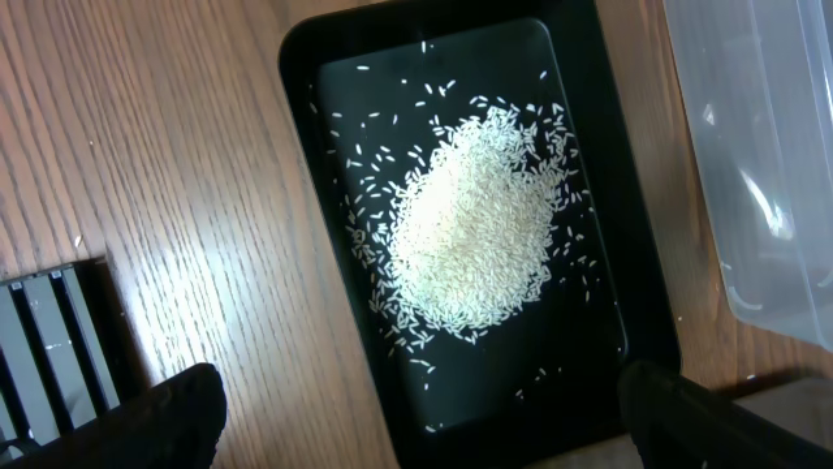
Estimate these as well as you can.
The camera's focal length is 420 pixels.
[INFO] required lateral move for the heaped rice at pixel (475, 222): right
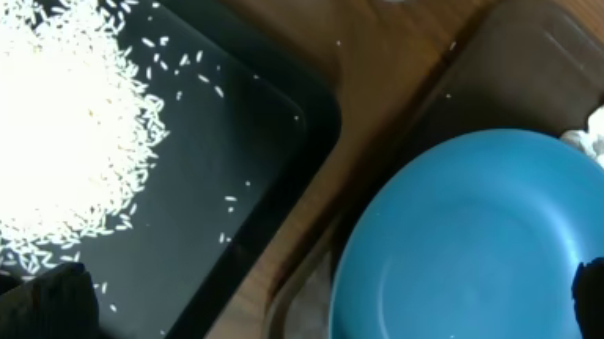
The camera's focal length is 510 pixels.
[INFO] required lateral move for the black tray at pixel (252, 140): left
